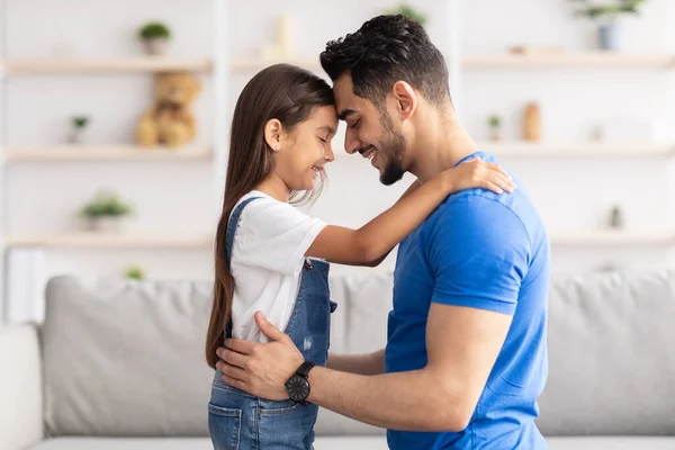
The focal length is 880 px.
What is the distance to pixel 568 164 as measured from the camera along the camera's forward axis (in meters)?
5.46

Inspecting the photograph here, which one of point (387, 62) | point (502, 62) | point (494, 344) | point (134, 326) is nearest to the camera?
point (494, 344)

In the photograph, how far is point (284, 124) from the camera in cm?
176

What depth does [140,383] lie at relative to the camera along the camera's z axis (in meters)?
2.43

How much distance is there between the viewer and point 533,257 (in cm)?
149

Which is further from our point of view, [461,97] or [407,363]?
[461,97]

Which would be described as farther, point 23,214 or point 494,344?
point 23,214

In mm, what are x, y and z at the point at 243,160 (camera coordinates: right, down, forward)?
(-189, -130, 1767)

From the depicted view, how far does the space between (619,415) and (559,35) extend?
355cm

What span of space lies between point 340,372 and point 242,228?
339 mm

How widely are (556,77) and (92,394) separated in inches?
155

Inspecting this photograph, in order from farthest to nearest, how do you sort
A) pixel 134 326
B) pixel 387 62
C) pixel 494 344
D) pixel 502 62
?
1. pixel 502 62
2. pixel 134 326
3. pixel 387 62
4. pixel 494 344

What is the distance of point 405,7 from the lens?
17.3 ft

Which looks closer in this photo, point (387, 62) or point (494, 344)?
point (494, 344)

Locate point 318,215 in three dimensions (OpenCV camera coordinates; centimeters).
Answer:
(-12, -6, 547)

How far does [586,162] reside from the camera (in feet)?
17.9

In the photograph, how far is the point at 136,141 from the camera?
215 inches

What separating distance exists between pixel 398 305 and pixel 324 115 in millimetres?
442

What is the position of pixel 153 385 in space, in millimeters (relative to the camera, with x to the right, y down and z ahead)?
(-507, 442, 2422)

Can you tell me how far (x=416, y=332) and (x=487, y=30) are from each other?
13.9 ft

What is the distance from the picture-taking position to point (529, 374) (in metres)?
1.52

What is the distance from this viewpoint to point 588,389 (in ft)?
7.86

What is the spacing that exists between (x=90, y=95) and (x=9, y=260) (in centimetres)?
113
